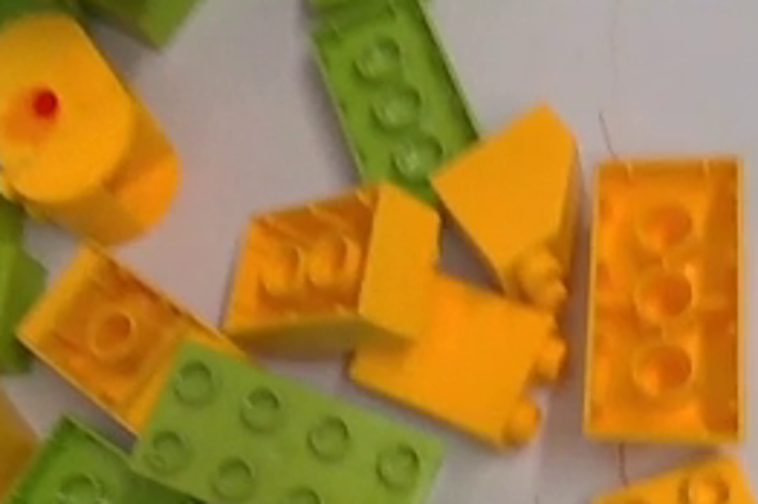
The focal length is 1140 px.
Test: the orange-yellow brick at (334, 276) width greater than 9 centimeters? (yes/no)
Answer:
No
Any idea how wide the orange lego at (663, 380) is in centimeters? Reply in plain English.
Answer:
Roughly 3.1 centimeters.
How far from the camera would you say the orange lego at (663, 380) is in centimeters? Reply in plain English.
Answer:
Approximately 23.8 centimeters.
